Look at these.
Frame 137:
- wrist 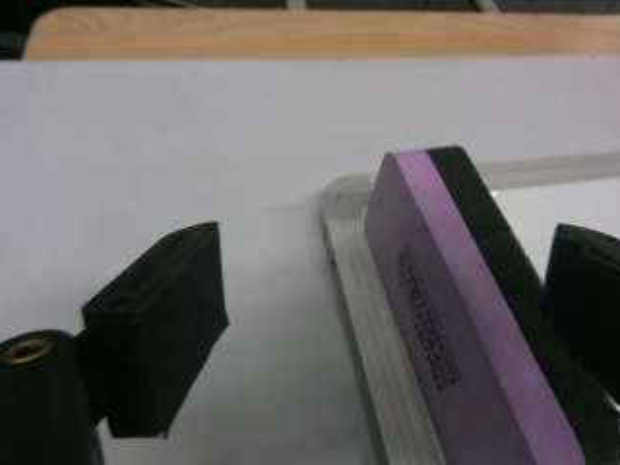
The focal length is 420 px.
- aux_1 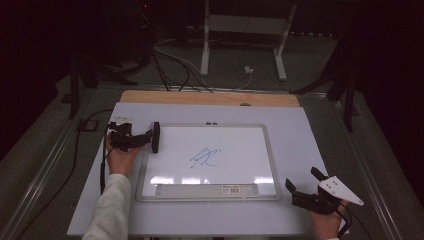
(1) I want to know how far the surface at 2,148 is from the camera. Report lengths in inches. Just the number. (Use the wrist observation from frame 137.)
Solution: 8.4
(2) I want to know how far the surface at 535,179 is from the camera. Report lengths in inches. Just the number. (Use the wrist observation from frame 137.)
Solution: 8.2
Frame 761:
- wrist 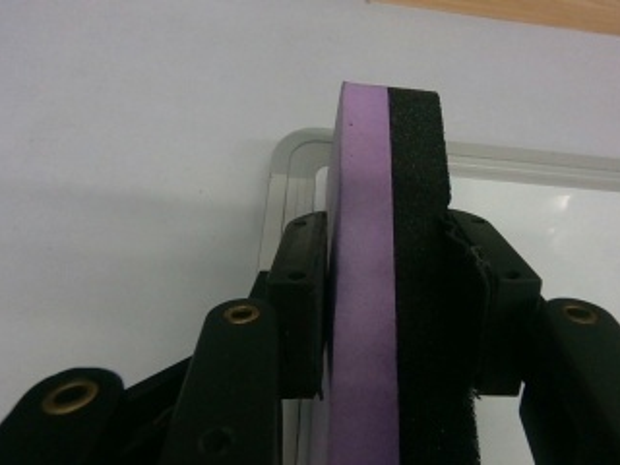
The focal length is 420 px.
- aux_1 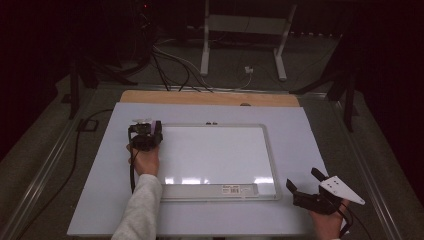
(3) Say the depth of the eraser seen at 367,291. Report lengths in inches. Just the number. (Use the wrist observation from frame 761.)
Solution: 3.1
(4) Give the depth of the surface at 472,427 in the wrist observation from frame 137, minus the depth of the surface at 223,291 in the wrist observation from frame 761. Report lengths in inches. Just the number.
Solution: -1.4
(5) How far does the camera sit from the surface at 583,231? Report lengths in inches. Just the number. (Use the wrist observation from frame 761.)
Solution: 6.1
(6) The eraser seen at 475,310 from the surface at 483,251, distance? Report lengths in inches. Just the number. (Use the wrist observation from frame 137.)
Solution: 0.8
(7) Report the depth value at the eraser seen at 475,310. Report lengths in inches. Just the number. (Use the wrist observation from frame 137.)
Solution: 4.3
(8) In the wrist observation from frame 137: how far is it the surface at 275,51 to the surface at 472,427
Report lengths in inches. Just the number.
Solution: 10.9
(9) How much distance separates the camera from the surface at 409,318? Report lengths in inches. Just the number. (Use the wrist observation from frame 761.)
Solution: 3.0
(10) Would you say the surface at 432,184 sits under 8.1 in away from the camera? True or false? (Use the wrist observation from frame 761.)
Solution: true
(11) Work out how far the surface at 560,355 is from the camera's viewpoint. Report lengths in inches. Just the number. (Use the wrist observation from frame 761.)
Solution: 2.2
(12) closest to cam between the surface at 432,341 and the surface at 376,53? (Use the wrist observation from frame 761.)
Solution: surface at 432,341
